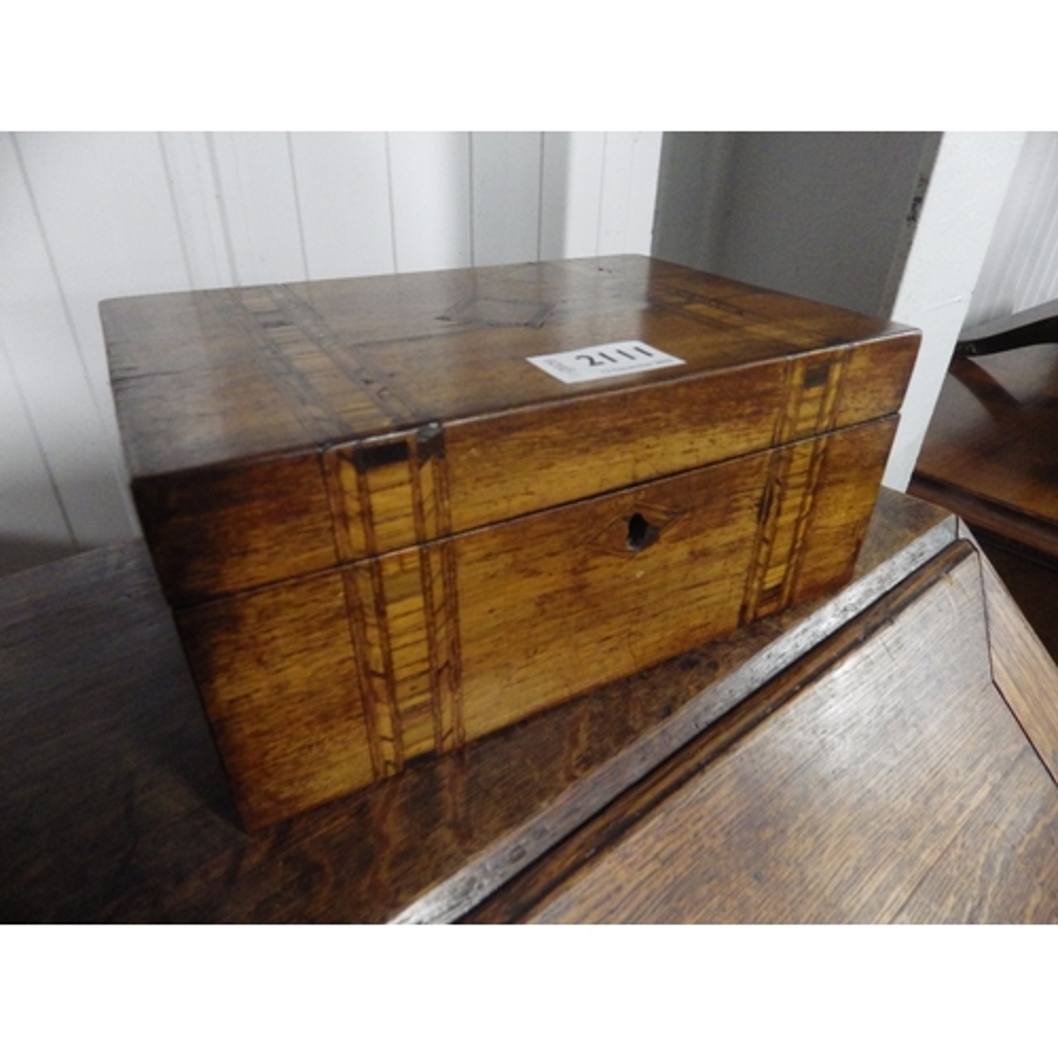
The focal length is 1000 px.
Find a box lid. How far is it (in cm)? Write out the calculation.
Location: (458, 403)
Edge pixels: (128, 447), (915, 339)
Apparent span = √((915 − 128)² + (447 − 339)²) = 794 px
Real span ≈ 28.1 cm
Distance = focal length × real span ÷ apparent span = 1000 × 28.1 ÷ 794 = 35.4 cm
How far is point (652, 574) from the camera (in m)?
0.398
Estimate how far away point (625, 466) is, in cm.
36.2
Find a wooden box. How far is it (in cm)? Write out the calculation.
Location: (483, 491)
Edge pixels: (153, 555), (896, 409)
Apparent span = √((896 − 153)² + (555 − 409)²) = 757 px
Real span ≈ 27.2 cm
Distance = focal length × real span ÷ apparent span = 1000 × 27.2 ÷ 757 = 35.9 cm
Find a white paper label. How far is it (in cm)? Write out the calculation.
Location: (604, 360)
Edge pixels: (530, 362), (684, 360)
Apparent span = √((684 − 530)² + (362 − 360)²) = 154 px
Real span ≈ 5.7 cm
Distance = focal length × real span ÷ apparent span = 1000 × 5.7 ÷ 154 = 37.0 cm
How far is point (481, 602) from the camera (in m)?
0.357
